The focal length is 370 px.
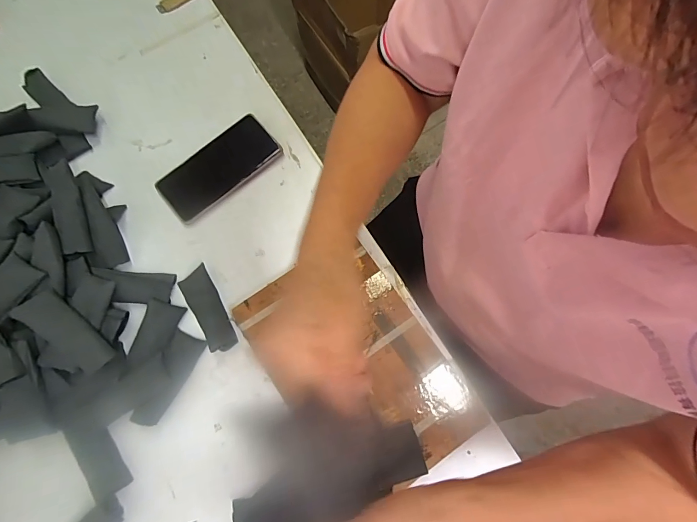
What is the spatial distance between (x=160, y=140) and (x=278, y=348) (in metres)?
0.447

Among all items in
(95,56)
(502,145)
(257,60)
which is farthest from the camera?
(257,60)

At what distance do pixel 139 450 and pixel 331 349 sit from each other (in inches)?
14.23

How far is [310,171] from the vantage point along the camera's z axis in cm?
49.6

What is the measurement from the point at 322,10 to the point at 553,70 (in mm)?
1039

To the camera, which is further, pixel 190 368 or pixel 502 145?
pixel 190 368

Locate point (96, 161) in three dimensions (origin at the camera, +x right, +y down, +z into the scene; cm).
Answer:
(-34.6, -13.7, 50.2)

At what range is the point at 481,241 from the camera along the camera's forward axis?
0.313m

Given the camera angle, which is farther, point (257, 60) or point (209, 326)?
point (257, 60)

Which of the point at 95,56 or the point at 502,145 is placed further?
the point at 95,56

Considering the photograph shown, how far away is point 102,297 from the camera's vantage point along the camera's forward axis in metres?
0.417

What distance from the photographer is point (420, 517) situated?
24.2 centimetres

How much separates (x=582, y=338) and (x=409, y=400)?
0.211 metres

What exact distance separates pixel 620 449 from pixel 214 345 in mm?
395

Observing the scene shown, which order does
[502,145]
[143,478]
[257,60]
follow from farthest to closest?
[257,60] → [143,478] → [502,145]

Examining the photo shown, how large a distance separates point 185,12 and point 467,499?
708 mm

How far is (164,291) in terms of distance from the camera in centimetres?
45.4

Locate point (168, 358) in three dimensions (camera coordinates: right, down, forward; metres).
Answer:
(-0.214, 0.116, 0.435)

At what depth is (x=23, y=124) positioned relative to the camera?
47.5 cm

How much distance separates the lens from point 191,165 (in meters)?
0.487

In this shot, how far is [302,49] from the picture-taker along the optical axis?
1.425 m

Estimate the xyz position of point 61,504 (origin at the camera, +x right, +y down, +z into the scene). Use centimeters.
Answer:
(-31.3, 26.7, 40.0)

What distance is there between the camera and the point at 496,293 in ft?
1.094
